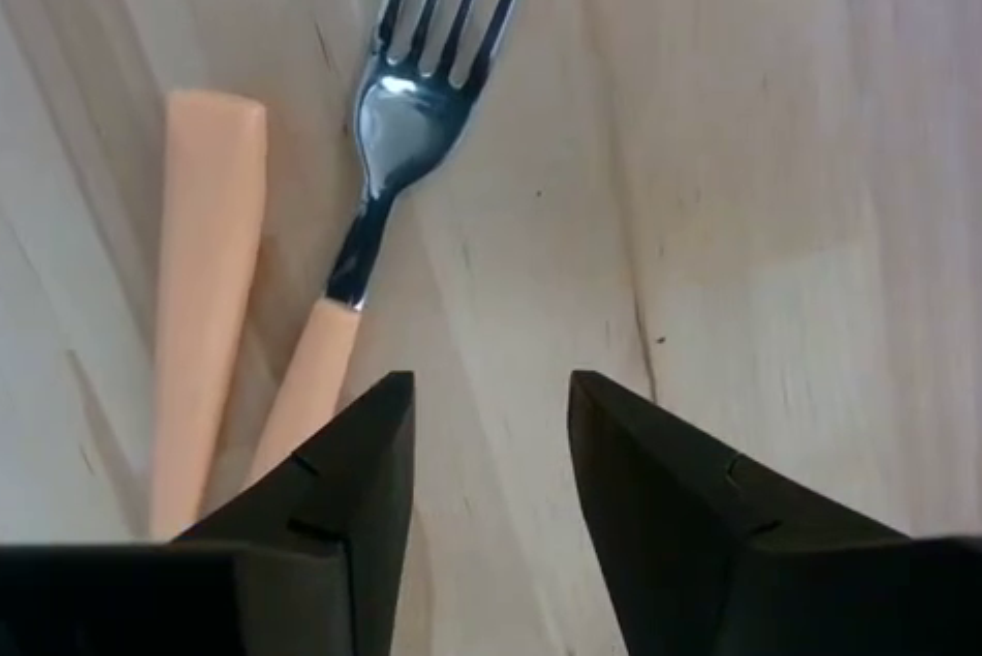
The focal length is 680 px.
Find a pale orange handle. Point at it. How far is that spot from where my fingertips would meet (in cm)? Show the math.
Where the fingertips would meet: at (511, 408), depth ~ 10.9 cm
Pale orange handle: at (213, 121), depth ~ 13.0 cm
Forward = object depth - fingertip depth = 13.0 - 10.9 = 2.1 cm
Right of the fingertips ~ -5.5 cm
Down from the fingertips ~ -5.2 cm
Straight-line distance = sqrt(forward**2 + right**2 + down**2) = sqrt(2.1**2 + (-5.5)**2 + (-5.2)**2) = 7.9 cm
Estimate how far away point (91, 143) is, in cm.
14.3
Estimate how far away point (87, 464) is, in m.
0.167
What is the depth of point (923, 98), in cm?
12.8
